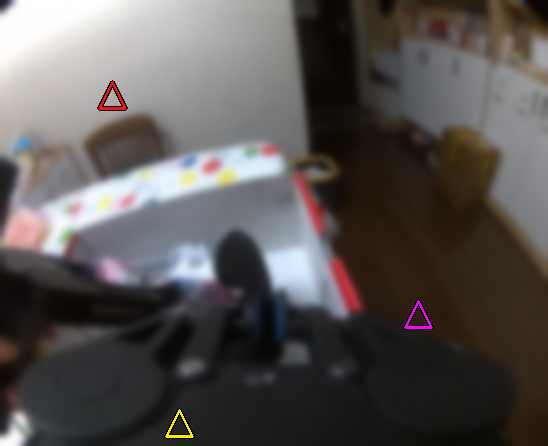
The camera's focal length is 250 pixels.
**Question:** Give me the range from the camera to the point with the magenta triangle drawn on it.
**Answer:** 0.919 m

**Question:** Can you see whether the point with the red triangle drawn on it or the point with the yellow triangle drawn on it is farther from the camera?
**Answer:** the point with the red triangle drawn on it

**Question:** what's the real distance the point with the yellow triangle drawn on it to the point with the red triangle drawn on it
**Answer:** 1.345 m

